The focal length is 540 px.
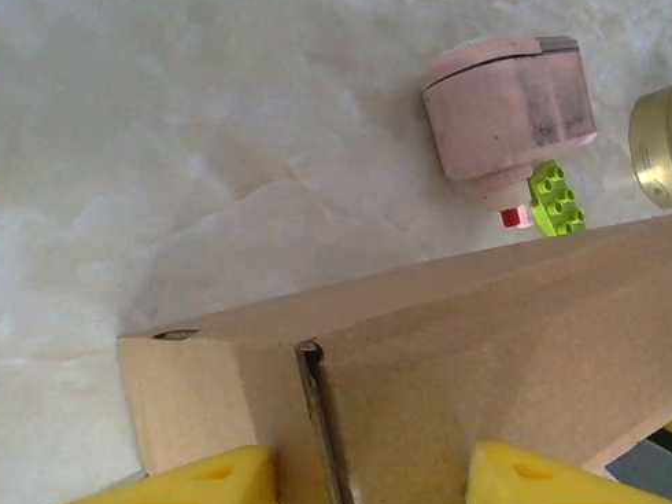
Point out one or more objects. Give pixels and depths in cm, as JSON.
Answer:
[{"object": "pink block", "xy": [508, 105], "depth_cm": 25.6}, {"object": "box wall", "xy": [514, 338], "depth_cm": 10.0}, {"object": "small green brick", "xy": [556, 199], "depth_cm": 33.2}]

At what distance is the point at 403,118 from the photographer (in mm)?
292

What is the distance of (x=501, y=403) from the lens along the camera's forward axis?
0.316ft

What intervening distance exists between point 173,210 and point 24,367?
0.255 feet

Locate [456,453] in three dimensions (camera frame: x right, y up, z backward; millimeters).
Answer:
(20, -34, -89)

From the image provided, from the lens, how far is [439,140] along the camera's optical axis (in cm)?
28.4

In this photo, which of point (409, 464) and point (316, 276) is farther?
point (316, 276)

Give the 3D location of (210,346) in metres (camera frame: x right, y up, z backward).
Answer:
(-0.025, -0.019, -0.111)

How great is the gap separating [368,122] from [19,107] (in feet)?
0.501

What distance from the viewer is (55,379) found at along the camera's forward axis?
0.638 feet

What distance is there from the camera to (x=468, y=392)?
0.302 feet

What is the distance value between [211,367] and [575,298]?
0.257ft

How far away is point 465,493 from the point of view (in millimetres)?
90

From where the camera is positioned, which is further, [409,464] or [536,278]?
[536,278]

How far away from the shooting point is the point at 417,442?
85 mm

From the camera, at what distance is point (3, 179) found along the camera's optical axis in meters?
0.194

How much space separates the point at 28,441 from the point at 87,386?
0.082 feet

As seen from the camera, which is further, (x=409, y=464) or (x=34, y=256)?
(x=34, y=256)
